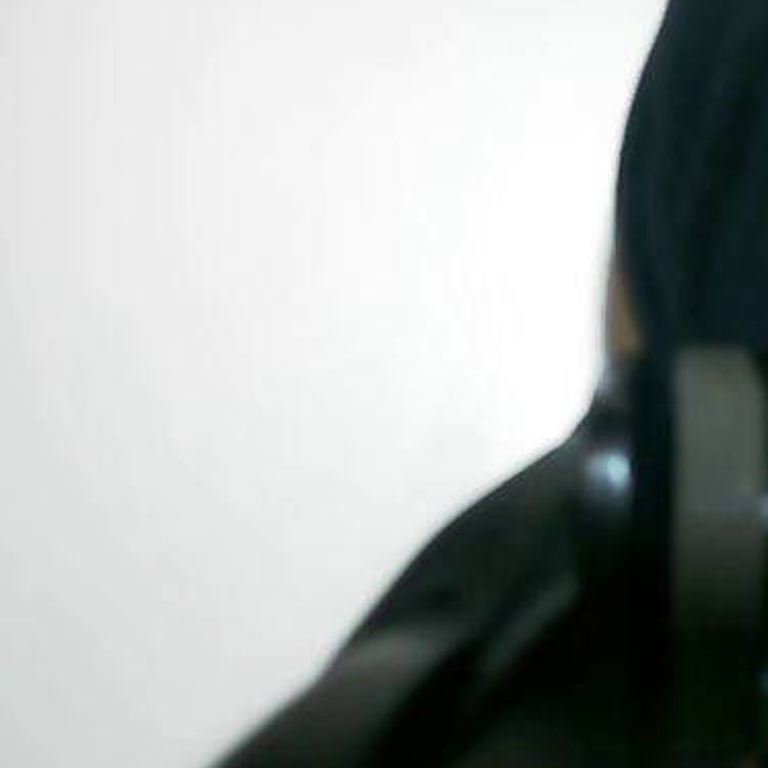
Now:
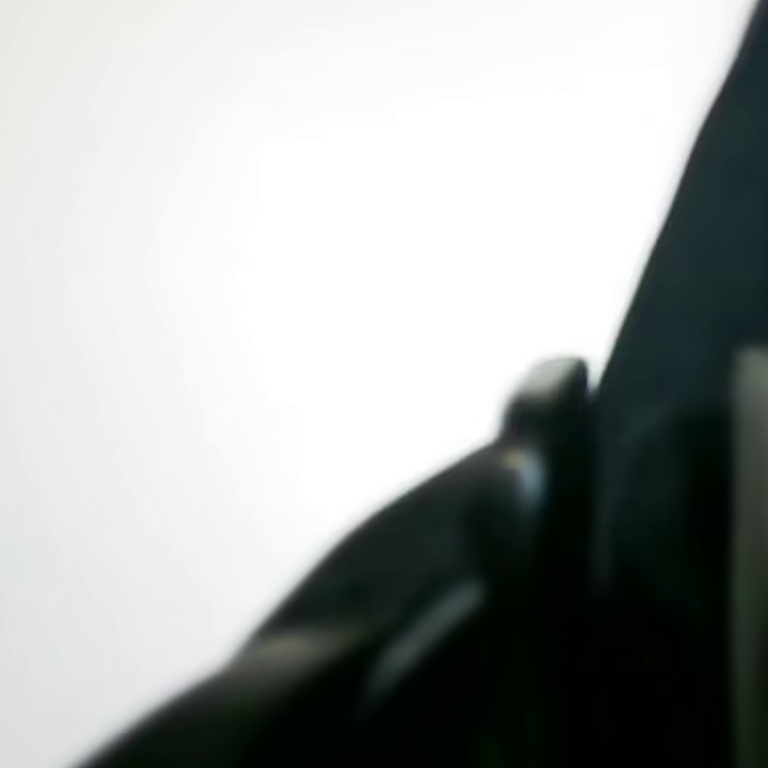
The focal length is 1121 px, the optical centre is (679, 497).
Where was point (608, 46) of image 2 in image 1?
out of view
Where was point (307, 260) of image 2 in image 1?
out of view
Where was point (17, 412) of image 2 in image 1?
out of view
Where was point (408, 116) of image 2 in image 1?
out of view
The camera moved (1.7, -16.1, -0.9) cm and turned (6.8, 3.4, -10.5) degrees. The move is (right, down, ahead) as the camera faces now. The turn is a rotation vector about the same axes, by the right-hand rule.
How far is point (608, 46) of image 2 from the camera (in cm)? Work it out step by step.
Same point in image 1: out of view, so can't triangulate
Depth ≈ 25.2 cm
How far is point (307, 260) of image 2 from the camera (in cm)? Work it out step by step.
Same point in image 1: out of view, so can't triangulate
Depth ≈ 21.4 cm
